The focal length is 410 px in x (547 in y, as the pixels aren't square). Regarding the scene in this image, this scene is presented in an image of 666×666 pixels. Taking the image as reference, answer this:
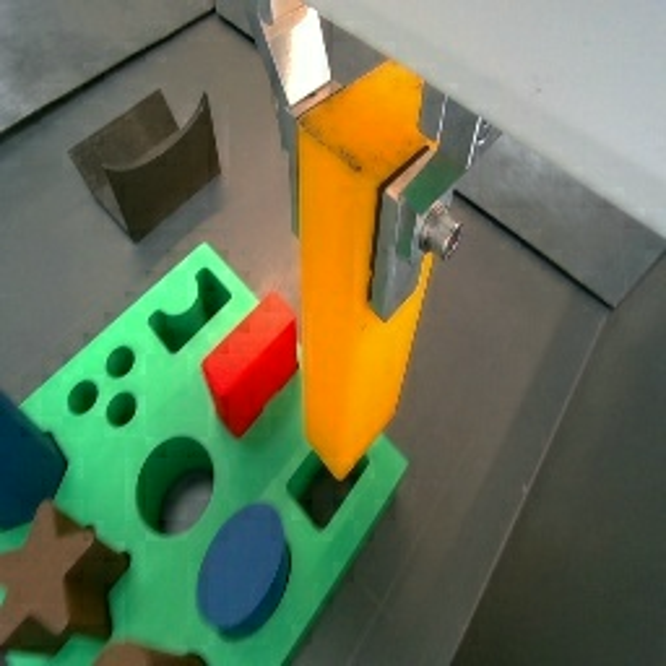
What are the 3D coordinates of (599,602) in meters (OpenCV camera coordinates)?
(0.141, 0.103, 0.207)

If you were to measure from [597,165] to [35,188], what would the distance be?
1.840ft

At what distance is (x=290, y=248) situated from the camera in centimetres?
43.5

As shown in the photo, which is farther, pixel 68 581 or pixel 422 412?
pixel 422 412

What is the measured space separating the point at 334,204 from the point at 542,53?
69 millimetres

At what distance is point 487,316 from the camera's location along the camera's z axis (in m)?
0.404

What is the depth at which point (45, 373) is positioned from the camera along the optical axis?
36.6 centimetres

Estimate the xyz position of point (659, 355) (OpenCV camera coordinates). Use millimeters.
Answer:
(242, 10, 292)

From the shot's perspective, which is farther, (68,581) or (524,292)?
(524,292)

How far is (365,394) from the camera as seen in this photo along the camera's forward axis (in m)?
0.186

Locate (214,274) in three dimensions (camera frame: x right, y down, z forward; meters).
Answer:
(-0.096, -0.040, 0.354)

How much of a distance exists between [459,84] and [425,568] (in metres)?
0.289

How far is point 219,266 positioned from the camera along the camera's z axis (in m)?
0.356

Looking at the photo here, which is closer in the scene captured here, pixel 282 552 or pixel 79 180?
pixel 282 552

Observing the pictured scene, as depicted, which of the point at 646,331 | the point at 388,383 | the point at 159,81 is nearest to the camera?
the point at 388,383

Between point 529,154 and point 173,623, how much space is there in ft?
1.502

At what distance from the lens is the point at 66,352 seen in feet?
1.231

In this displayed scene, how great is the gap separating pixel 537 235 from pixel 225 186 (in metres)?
0.350

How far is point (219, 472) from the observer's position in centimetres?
28.1

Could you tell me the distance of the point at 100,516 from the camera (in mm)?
267

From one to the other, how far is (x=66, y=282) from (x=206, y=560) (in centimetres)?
31.1

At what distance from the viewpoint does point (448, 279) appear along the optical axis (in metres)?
0.422

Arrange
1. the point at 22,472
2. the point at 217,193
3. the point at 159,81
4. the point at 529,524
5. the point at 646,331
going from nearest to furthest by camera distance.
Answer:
the point at 22,472 < the point at 529,524 < the point at 646,331 < the point at 217,193 < the point at 159,81
